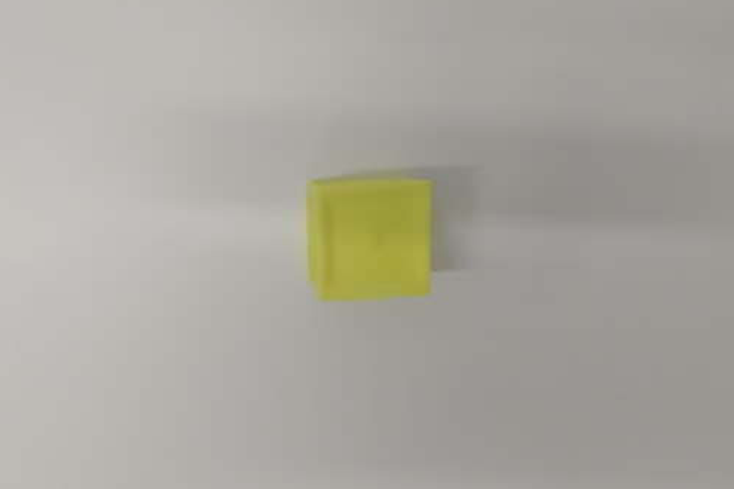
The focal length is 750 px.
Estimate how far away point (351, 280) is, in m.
0.360
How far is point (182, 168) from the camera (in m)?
0.397
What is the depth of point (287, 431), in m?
0.434
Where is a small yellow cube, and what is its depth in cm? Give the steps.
Pixel: (369, 225)
Opposite edges: (369, 179), (369, 298)
Size in pixels = 298 − 179 = 119 px
True size ≈ 5.6 cm
Distance from the camera = focal length × true size ÷ size in pixels = 750 × 5.6 ÷ 119 = 35.3 cm
